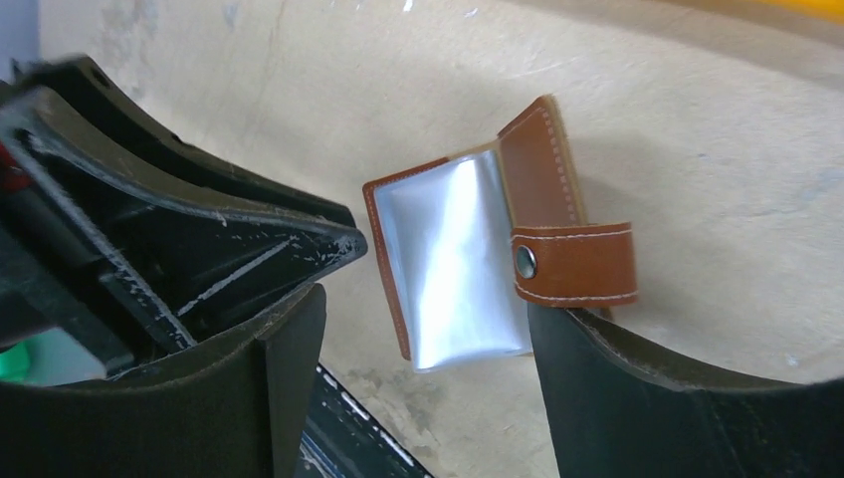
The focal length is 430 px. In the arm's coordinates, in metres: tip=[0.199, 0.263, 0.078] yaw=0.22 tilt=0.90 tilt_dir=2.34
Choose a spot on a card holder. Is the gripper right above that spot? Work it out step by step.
Card holder: at (491, 246)
Where the gripper would land: (494, 263)
Offset right in the picture ≈ -0.001 m
Offset up in the picture ≈ 0.007 m
Picture right, in the arm's axes = (cos(yaw), sin(yaw)) = (cos(0.22), sin(0.22)) = (0.976, 0.218)
Picture up, in the arm's axes = (-sin(yaw), cos(yaw)) = (-0.218, 0.976)
Move = offset right × picture right + offset up × picture up = -0.001 × (0.976, 0.218) + 0.007 × (-0.218, 0.976) = (-0.003, 0.007) m
New position = tip + move = (0.199, 0.263) + (-0.003, 0.007) = (0.196, 0.270) m
Length of the move = √((-0.003)² + 0.007²) = 0.008 m
Lined up (within 0.02 m)? 0.008 < 0.02, so yes
